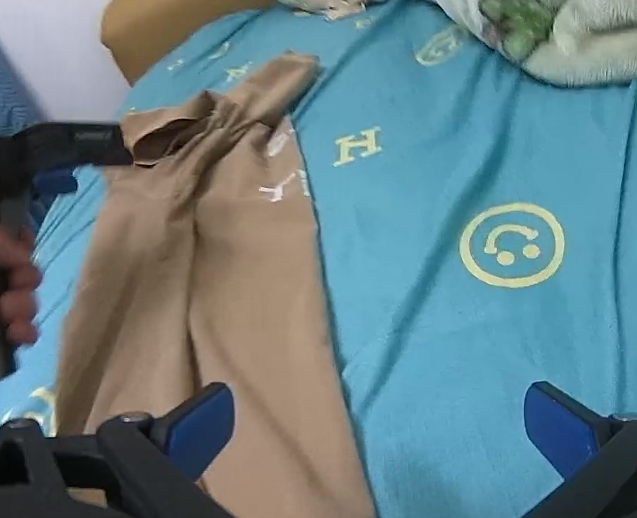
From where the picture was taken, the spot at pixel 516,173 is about 359 millimetres away.
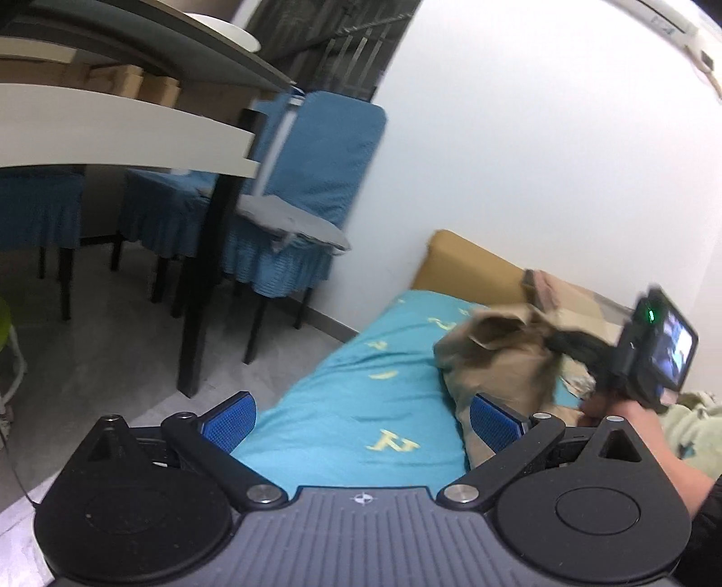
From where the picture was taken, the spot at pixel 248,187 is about 1256 millimetres away.
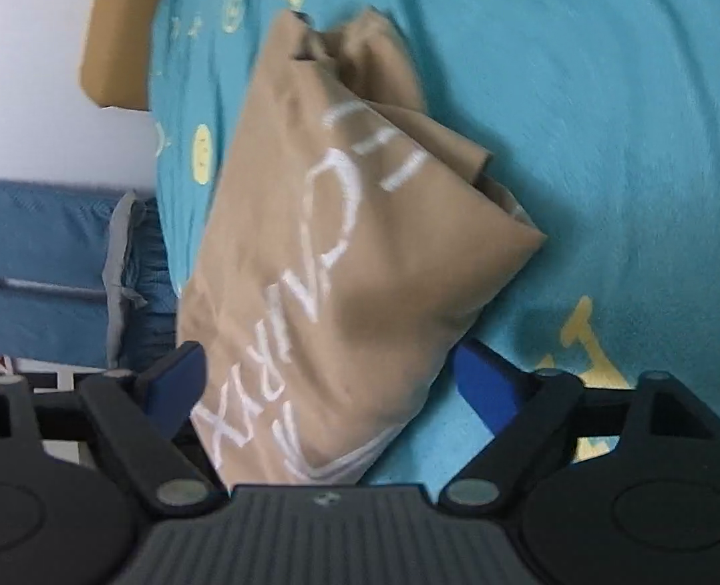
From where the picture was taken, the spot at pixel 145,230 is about 1250 millimetres away.
